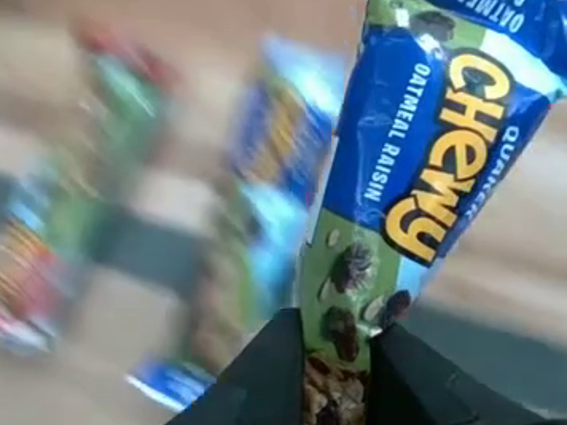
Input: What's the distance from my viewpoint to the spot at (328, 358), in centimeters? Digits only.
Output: 8.6
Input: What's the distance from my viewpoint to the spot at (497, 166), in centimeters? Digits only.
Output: 8.3
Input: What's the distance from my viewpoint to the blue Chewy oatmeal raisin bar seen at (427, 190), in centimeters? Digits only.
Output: 8.2
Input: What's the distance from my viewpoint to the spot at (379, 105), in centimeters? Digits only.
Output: 8.1
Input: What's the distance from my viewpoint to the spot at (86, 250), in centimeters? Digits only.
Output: 21.4
